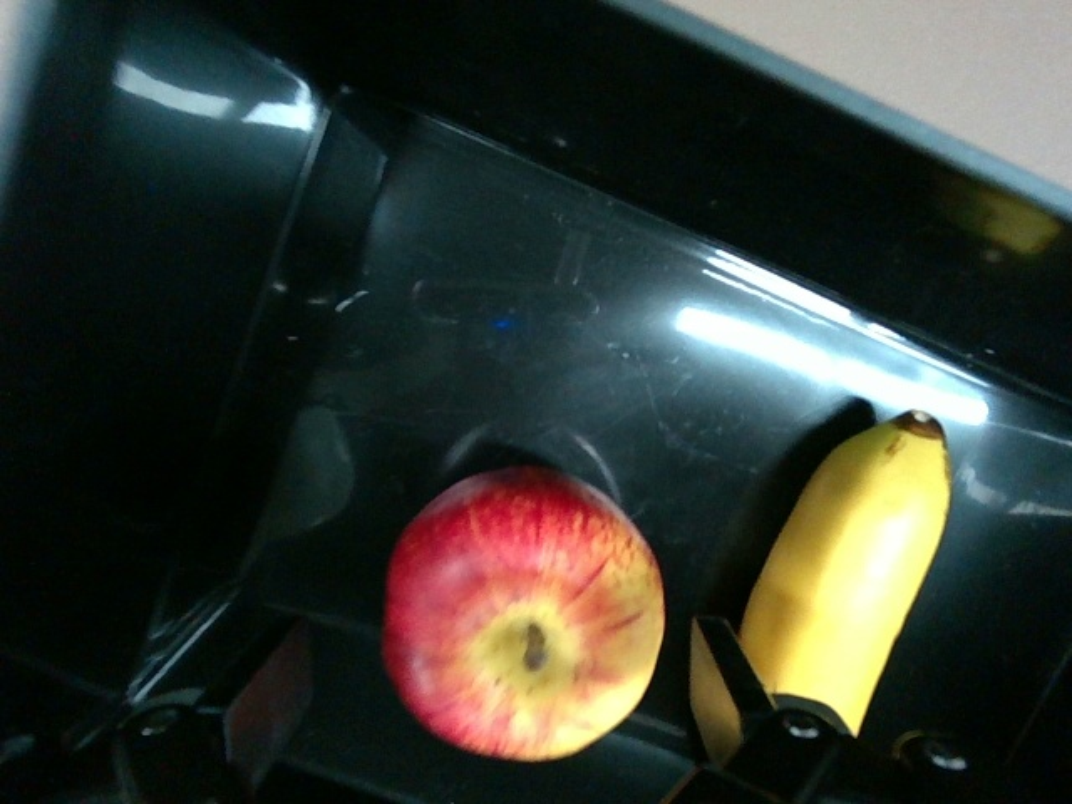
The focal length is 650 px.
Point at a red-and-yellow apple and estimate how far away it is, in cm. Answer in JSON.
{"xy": [523, 612], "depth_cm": 14.5}
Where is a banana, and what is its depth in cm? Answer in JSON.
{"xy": [846, 570], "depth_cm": 18.6}
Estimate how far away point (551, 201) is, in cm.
20.0
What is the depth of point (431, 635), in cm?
14.8
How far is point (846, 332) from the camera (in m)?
0.21
